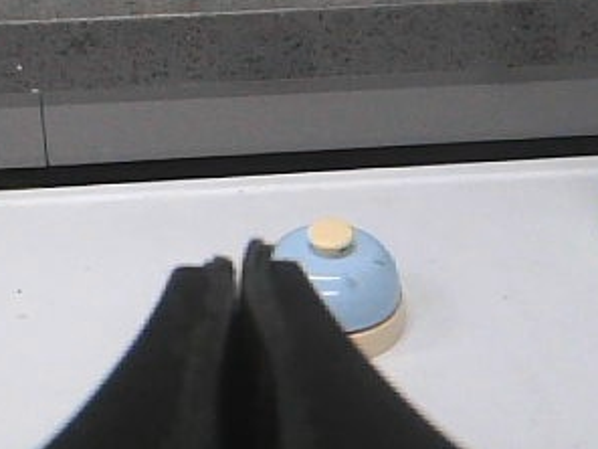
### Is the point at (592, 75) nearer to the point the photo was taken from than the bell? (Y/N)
N

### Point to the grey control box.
I don't see a grey control box.

